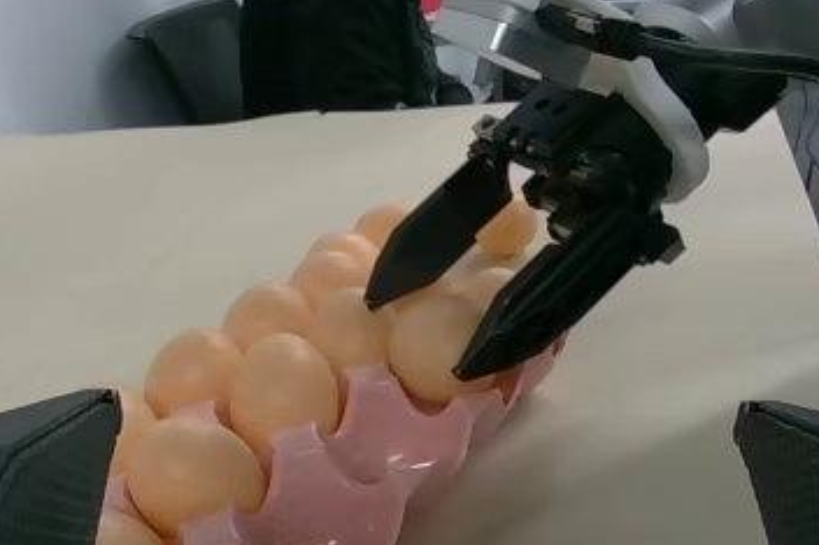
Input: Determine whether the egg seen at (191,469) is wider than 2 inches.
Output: No
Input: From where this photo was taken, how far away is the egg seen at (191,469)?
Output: Roughly 9.5 inches
